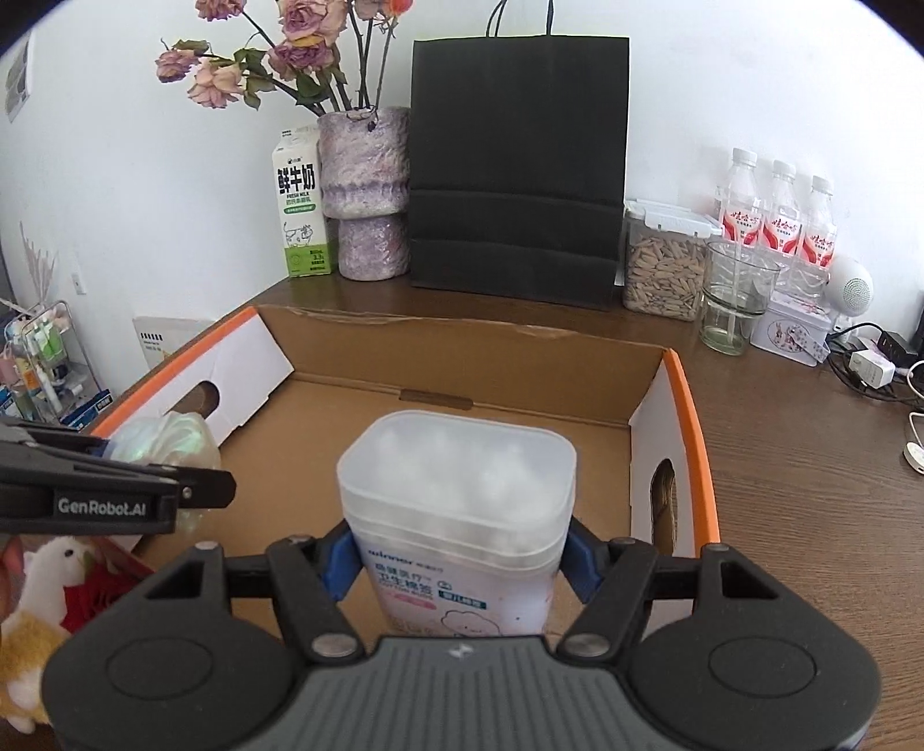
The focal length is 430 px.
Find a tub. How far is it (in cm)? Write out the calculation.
Position in the image: (457, 497)
Edges: (342, 511), (564, 543)
Span in pixels = sqrt((564 - 342)^2 + (543 - 511)^2) = 224 px
Physical span ≈ 5.6 cm
Depth = focal length * physical span / span in pixels = 430 * 5.6 / 224 = 10.8 cm
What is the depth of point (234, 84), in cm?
34.3
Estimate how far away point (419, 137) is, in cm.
42.3
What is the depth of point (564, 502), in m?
0.095
